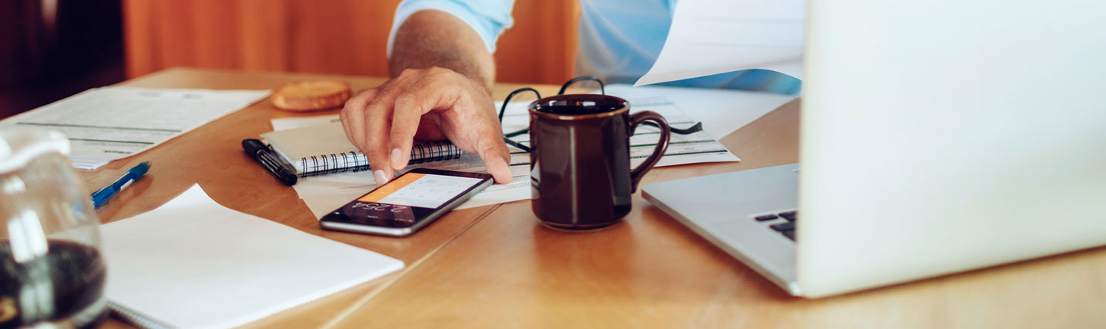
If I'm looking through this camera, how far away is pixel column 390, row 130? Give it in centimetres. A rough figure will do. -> 81cm.
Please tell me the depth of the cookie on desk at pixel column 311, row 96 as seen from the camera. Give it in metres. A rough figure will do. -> 1.09m.
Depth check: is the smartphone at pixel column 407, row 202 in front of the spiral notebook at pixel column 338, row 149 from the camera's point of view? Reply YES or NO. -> YES.
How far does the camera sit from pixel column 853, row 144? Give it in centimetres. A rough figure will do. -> 53cm.
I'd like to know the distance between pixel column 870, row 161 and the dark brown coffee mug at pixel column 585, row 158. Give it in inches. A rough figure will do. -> 8in.
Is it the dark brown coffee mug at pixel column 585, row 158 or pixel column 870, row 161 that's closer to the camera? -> Pixel column 870, row 161.
